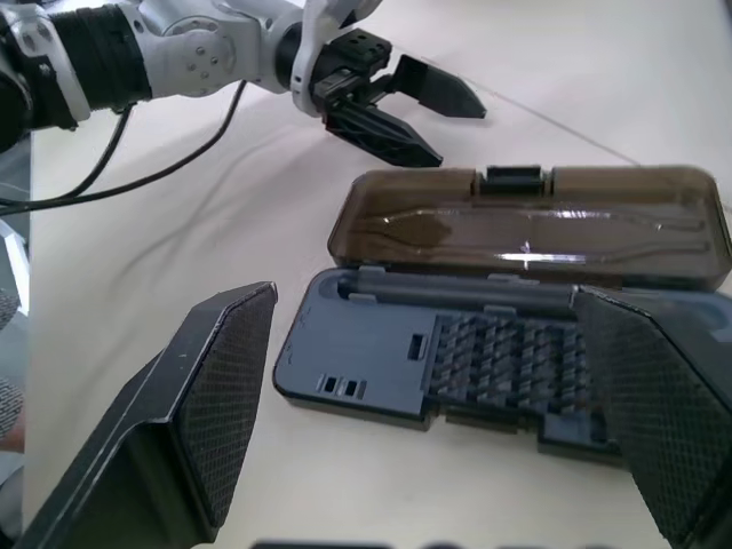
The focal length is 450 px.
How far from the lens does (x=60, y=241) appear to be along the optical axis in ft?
1.269

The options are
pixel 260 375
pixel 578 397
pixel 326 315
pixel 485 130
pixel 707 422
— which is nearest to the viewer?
pixel 707 422

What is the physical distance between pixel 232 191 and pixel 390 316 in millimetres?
195

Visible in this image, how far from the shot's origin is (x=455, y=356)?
0.215 metres

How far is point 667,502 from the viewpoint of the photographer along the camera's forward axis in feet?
0.225

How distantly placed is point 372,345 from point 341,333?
0.020 metres

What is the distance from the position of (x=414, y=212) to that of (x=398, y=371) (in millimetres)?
110

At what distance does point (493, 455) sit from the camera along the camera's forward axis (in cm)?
19.2

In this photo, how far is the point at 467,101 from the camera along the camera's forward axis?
33.1 centimetres

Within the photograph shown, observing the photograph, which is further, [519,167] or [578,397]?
[519,167]

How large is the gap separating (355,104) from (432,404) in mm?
195

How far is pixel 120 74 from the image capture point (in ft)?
0.881

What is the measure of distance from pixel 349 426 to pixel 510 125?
9.53 inches

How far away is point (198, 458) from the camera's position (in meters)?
0.062

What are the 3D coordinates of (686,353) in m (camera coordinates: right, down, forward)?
(0.049, 0.012, 0.066)

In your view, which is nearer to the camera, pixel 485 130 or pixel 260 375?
pixel 260 375

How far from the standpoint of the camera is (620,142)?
0.295 meters

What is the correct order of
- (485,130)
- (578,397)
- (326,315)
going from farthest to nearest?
1. (485,130)
2. (326,315)
3. (578,397)

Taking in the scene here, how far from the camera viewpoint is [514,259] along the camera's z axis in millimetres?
246

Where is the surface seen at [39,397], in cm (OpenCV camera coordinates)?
(-20.5, 7.9, 28.5)

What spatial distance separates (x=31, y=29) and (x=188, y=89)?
0.086 m

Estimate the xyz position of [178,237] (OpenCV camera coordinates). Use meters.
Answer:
(-0.140, -0.029, 0.348)

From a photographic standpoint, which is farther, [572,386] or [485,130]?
[485,130]
